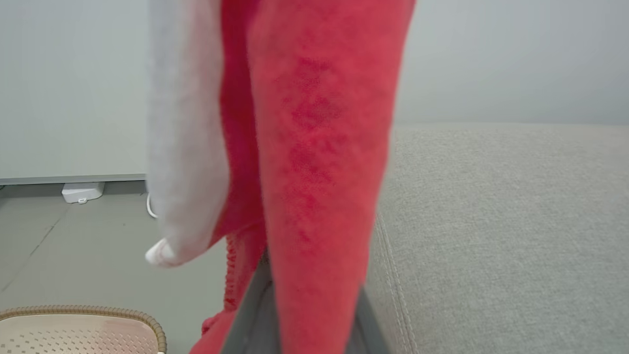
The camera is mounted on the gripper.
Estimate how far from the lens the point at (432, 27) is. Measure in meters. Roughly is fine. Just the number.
0.66
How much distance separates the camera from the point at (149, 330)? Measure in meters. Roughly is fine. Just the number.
0.41
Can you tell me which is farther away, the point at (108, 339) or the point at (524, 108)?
point at (524, 108)
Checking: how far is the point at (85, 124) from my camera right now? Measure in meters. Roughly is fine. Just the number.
0.71
